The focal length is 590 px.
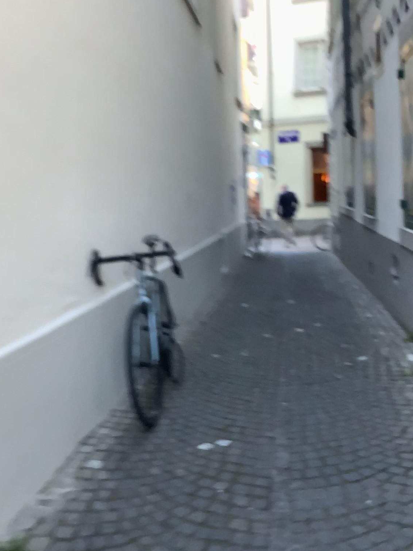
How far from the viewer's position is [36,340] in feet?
8.54

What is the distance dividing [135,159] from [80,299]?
5.17ft

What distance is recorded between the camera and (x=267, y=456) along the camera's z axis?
9.62 feet

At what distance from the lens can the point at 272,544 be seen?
218cm

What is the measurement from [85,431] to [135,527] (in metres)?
0.95

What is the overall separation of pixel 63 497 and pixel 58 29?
7.37 ft

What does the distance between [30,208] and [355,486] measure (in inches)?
74.5

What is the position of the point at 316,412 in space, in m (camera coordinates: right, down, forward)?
(0.65, 0.81, 3.49)

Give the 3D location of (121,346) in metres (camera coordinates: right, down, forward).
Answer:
(-0.54, 0.45, 3.72)

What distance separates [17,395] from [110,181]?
1.83 meters

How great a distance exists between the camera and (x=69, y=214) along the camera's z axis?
3137 mm

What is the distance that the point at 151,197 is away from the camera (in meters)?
4.90

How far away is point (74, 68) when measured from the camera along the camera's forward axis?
3226mm

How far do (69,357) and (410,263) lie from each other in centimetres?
297

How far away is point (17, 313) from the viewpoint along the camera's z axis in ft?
8.15

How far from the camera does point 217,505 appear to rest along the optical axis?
8.06ft

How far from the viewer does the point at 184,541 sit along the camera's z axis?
86.6 inches

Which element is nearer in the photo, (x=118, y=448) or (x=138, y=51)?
(x=118, y=448)

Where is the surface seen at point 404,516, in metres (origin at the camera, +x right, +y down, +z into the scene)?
(0.77, 0.94, 2.30)
